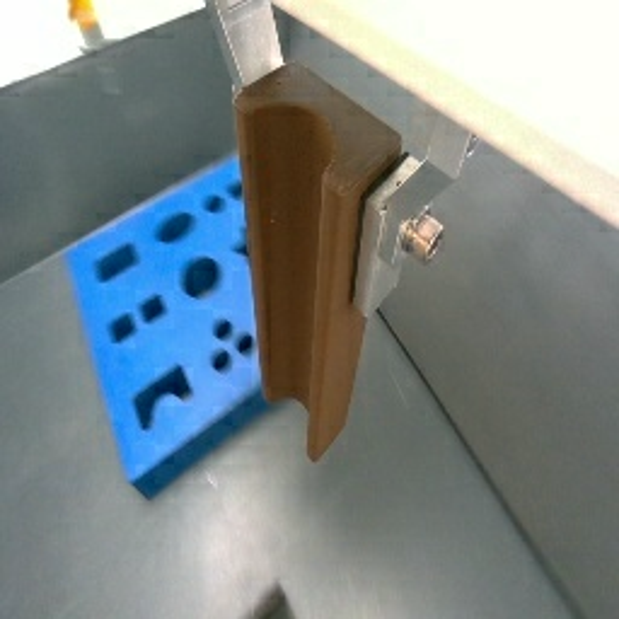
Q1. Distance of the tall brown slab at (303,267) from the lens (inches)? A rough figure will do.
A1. It's 6 inches away.

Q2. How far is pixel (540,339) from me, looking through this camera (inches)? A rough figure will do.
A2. 13 inches.

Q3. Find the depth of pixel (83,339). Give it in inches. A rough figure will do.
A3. It's 17 inches away.

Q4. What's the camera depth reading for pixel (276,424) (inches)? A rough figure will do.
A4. I'd estimate 16 inches.

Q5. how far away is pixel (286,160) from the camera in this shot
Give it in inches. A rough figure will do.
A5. Estimated at 5 inches.

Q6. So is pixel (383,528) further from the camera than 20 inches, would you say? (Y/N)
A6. N

